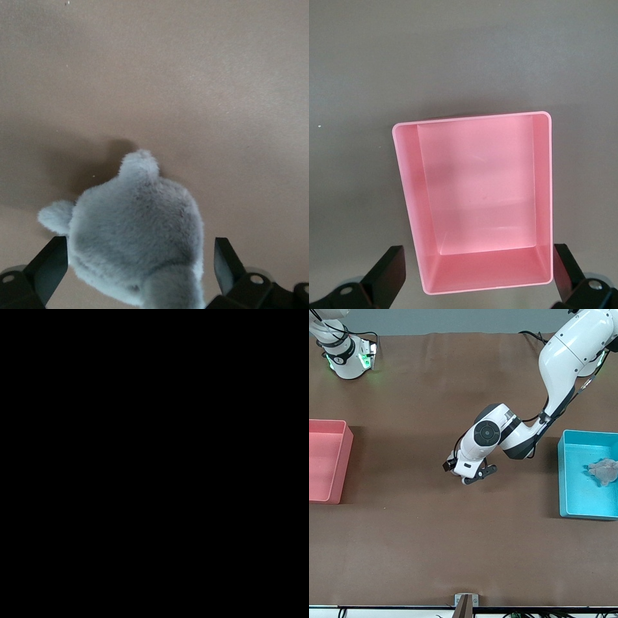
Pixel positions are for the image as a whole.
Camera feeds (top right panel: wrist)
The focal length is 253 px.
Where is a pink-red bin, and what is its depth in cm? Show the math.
Location: (482, 196)
Edge pixels: (470, 117), (486, 289)
Span in pixels = sqrt((486 - 470)^2 + (289 - 117)^2) = 173 px
Physical span ≈ 32.3 cm
Depth = focal length * physical span / span in pixels = 253 * 32.3 / 173 = 47.2 cm
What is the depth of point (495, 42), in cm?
43.7
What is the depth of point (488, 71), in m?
0.450
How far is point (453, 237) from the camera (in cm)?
54.4
